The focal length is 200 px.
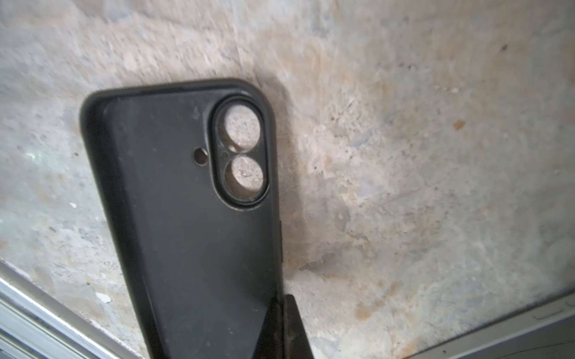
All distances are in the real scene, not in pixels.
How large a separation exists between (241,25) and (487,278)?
0.505 ft

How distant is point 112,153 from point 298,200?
3.36 inches

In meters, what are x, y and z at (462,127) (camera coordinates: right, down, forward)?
(0.072, -0.024, 0.078)

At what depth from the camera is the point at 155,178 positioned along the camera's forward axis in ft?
0.30

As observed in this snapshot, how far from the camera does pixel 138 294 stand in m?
0.11

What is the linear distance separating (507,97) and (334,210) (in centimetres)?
7.4

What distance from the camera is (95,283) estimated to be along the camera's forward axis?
0.374 ft

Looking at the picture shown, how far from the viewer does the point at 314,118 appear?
0.262 feet

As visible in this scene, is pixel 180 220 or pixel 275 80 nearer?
pixel 275 80

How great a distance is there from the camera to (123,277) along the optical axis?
112 mm

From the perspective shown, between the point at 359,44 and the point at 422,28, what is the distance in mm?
21

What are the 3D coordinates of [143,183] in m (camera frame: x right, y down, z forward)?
(-0.061, -0.005, 0.093)

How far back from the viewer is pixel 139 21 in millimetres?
72

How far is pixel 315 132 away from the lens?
0.08m

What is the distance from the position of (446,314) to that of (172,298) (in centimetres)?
15.1

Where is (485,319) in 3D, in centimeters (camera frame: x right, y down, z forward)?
(11.3, 6.3, 10.8)

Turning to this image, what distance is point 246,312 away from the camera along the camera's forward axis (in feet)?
0.36

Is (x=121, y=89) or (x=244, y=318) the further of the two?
(x=244, y=318)

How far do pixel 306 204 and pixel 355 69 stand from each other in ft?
0.17

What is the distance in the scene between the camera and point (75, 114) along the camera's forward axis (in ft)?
0.28

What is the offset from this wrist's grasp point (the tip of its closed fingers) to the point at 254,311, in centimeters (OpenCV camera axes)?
(-1.1, 1.0, 1.5)

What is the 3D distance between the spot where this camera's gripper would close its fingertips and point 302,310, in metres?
0.03

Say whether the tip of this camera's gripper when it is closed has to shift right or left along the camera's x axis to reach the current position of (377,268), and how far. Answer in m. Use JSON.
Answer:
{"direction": "right", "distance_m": 0.052}

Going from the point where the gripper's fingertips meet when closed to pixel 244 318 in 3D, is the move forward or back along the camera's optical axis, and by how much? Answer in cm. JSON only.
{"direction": "forward", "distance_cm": 1.8}

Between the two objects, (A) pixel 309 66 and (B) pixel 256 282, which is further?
(B) pixel 256 282
